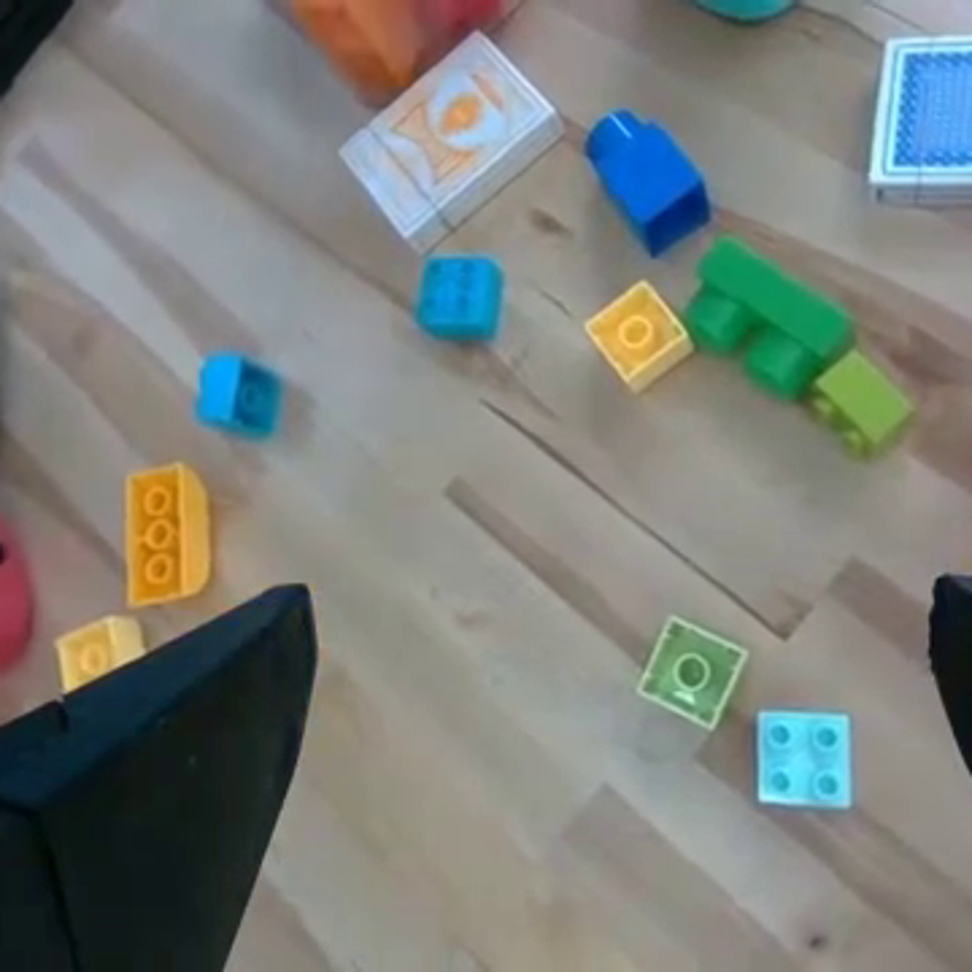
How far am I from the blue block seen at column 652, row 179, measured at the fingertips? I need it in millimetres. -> Approx. 293 millimetres
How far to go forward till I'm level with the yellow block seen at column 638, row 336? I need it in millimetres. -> Approx. 269 millimetres
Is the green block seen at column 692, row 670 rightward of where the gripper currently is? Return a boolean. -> True
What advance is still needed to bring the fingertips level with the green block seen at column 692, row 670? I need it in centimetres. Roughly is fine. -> Approx. 19 centimetres
